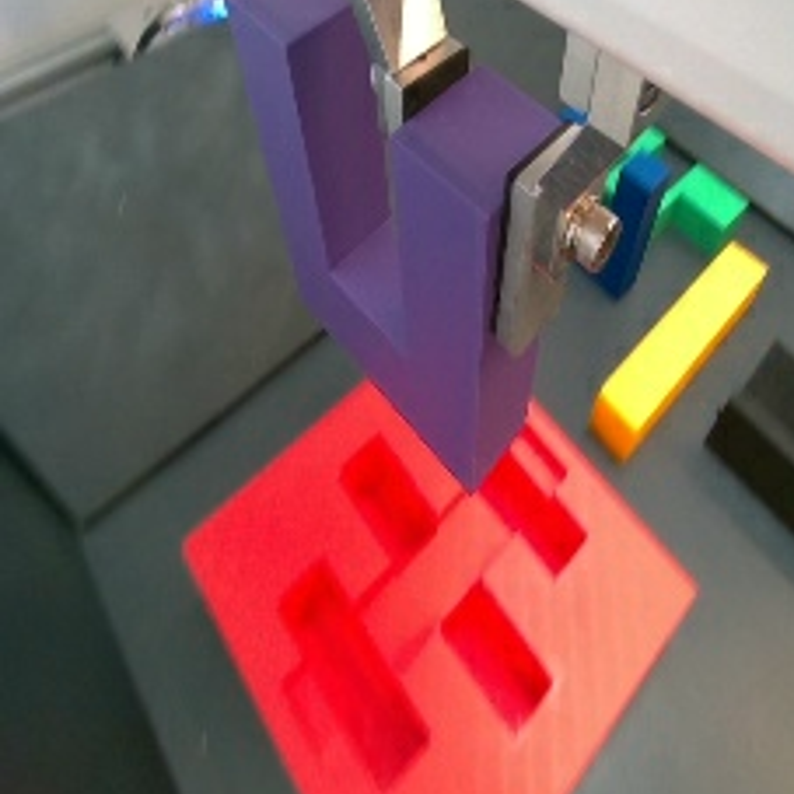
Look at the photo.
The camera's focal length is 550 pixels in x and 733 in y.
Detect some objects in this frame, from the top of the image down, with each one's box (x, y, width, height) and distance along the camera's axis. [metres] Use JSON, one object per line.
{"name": "blue block", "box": [595, 154, 73, 143], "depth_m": 0.442}
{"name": "green block", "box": [654, 164, 95, 91], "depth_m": 0.536}
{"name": "yellow rectangular block", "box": [591, 241, 179, 221], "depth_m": 0.427}

